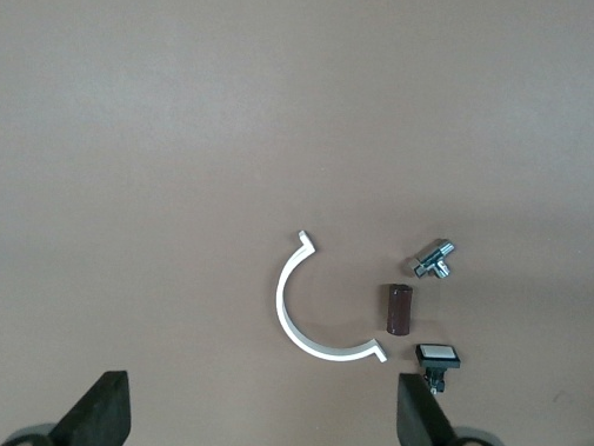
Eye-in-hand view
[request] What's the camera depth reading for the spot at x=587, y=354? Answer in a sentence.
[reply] Judging by eye, the spot at x=587, y=354 is 60 centimetres from the camera.
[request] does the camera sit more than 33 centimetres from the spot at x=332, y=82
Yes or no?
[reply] Yes
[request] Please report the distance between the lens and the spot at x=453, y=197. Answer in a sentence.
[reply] Looking through the camera, the spot at x=453, y=197 is about 58 centimetres away.
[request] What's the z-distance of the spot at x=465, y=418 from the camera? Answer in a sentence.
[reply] In this image, the depth of the spot at x=465, y=418 is roughly 62 centimetres.
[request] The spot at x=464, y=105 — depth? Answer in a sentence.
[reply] From the viewpoint of this photo, the spot at x=464, y=105 is 56 centimetres away.
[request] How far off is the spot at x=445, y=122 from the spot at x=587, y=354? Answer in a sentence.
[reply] Measured point to point, the spot at x=587, y=354 and the spot at x=445, y=122 are 36 centimetres apart.
